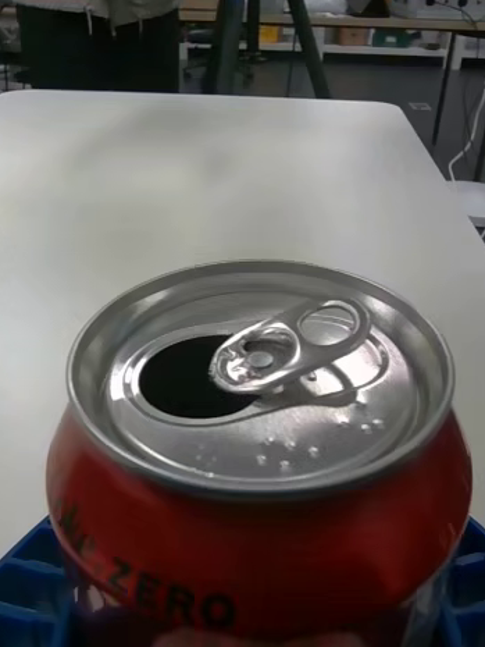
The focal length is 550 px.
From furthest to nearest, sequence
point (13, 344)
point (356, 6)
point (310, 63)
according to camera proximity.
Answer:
point (356, 6) → point (310, 63) → point (13, 344)

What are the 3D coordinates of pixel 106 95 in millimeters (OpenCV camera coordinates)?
(-211, -353, 843)

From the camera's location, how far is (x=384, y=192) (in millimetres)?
496

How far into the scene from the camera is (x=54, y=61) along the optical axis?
4.321ft

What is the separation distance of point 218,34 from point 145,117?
668mm

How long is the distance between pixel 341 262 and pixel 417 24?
90.67 inches

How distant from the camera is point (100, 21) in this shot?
1.308m

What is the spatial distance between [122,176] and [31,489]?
0.377 m

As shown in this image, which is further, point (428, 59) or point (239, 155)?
point (428, 59)

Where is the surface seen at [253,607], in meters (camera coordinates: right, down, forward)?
(0.001, 0.036, 0.070)

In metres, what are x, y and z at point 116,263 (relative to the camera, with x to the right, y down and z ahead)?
(-0.086, -0.041, 0.376)

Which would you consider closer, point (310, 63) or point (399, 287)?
point (399, 287)

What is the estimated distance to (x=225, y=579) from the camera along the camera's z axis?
71 millimetres

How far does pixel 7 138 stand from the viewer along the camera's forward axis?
63.2cm

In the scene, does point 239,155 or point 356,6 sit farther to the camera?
point 356,6

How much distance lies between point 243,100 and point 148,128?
205mm

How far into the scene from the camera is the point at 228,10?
1.221m

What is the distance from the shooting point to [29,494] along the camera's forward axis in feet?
0.701

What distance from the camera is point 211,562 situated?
7.1 centimetres

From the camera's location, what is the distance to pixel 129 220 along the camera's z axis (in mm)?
438

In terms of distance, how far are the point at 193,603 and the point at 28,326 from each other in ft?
0.878

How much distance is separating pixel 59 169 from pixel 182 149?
0.136 m

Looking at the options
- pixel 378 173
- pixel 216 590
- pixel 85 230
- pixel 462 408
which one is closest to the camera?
pixel 216 590
